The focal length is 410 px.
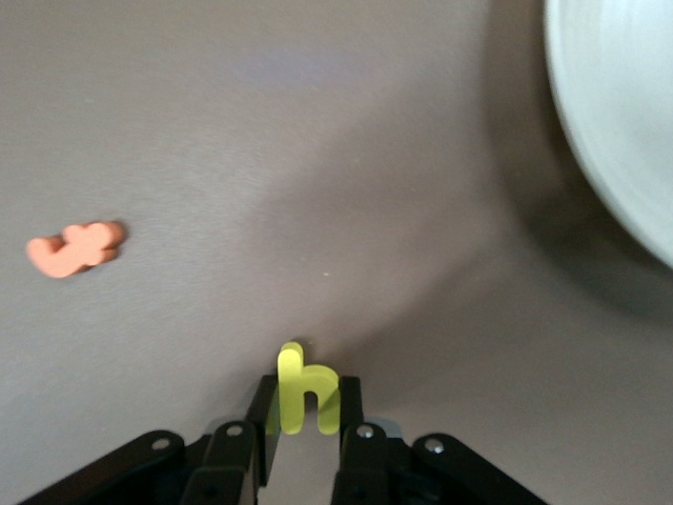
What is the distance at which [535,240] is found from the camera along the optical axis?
151 mm

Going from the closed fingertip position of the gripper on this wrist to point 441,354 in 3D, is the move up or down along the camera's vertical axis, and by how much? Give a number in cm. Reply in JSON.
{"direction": "up", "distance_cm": 2.1}

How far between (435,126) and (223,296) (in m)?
0.102

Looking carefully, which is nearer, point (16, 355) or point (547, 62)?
point (547, 62)

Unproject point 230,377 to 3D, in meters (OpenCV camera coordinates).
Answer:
(-0.043, 0.049, 0.163)

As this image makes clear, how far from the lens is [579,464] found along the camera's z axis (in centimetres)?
16.4

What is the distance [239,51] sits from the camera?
146 mm

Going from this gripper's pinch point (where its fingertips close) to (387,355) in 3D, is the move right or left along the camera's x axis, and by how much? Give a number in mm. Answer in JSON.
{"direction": "right", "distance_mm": 30}

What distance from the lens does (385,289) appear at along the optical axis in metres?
0.156

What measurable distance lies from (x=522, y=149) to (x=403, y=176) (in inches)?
1.72

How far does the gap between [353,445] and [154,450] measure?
5.3 cm

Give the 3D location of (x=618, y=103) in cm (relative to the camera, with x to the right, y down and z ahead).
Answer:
(9.5, -5.1, 13.8)

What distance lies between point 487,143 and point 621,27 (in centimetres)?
5.6

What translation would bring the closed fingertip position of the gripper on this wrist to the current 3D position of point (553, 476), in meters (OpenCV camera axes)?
(0.099, 0.031, 0.002)

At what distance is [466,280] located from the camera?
0.507 ft

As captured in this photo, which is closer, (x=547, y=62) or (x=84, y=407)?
(x=547, y=62)

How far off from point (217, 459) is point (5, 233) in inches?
4.99

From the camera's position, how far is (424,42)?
0.143m

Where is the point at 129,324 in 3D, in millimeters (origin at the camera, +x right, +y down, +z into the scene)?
(-83, 28, 161)

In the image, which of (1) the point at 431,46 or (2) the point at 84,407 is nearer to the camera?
(1) the point at 431,46

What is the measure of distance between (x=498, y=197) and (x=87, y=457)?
0.197 metres

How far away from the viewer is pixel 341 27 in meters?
0.144

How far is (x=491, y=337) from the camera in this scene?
15.8 centimetres

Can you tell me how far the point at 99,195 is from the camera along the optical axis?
154mm

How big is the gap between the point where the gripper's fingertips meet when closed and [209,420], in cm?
4.3
